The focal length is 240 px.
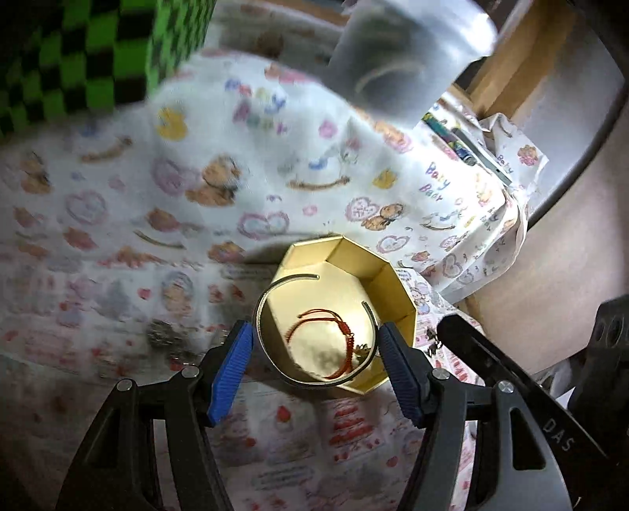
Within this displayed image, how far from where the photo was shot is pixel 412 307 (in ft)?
0.626

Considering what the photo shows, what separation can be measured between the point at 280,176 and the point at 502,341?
1.290ft

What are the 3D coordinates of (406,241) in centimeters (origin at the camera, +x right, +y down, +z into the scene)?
(9.5, -2.1, 23.3)

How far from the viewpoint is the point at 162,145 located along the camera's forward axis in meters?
0.092

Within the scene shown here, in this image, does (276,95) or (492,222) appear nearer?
(276,95)

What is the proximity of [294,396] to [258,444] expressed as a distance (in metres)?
0.045

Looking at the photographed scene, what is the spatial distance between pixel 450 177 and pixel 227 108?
0.505ft

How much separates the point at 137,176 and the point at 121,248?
0.255ft

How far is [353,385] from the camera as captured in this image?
0.512 ft

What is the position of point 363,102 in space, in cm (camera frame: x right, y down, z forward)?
(3.1, -9.6, 11.9)

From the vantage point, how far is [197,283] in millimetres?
173

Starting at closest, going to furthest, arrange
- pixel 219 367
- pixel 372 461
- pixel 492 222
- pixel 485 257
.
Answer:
pixel 219 367
pixel 372 461
pixel 492 222
pixel 485 257

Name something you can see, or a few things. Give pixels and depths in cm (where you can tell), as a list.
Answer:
- open metal bangle (271, 299)
- red cord bracelet (334, 341)
- cartoon-bear cloth (274, 157): 11.9 cm
- octagonal gold box (355, 275): 23.2 cm

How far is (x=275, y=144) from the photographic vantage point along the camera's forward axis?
4.42 inches

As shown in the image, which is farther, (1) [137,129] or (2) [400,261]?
(2) [400,261]

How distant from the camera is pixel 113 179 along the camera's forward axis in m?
0.096

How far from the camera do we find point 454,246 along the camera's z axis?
0.860ft

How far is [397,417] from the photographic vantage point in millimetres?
168
